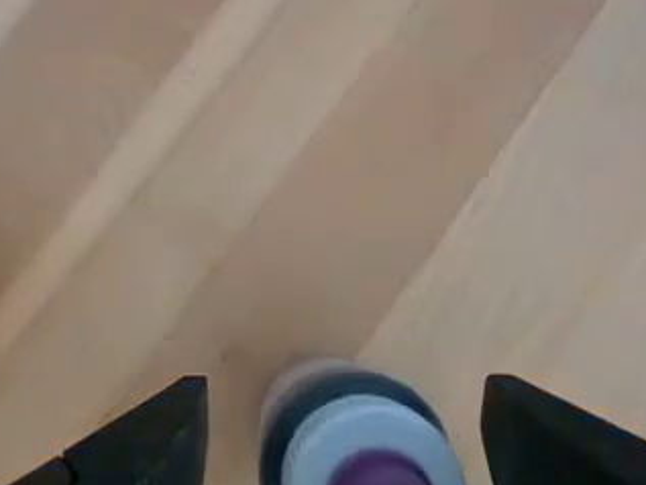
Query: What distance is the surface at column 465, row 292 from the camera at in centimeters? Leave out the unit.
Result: 20.3
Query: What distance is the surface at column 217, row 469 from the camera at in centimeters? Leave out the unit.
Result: 18.6
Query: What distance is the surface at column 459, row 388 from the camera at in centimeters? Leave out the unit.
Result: 19.9
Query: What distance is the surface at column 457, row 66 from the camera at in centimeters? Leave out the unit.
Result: 21.3
